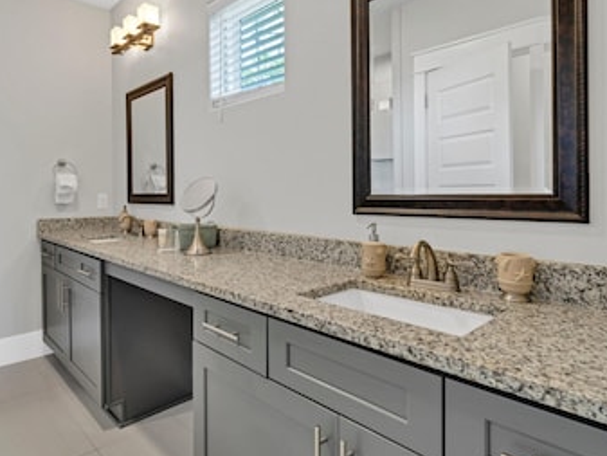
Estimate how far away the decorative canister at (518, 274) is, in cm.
109.5
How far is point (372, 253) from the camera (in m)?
1.393
